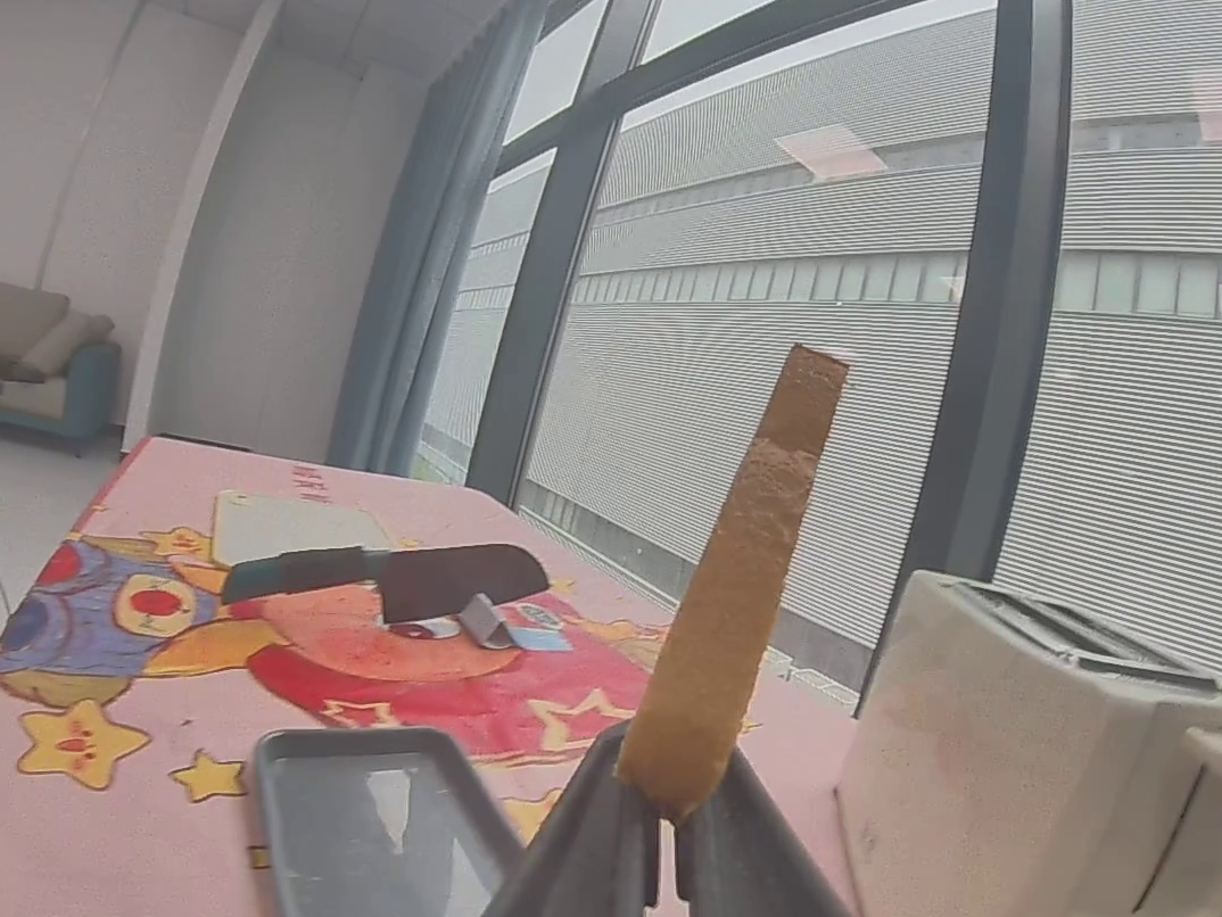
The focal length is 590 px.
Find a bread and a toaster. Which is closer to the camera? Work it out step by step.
Bread: at (741, 584), depth ≈ 7.5 cm
Toaster: at (1046, 804), depth ≈ 14.9 cm
Compare the depths: 7.5 < 14.9
Closer to the camera: bread
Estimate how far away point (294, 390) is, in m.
3.27
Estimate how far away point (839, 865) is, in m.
0.27
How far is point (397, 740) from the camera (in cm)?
28.0
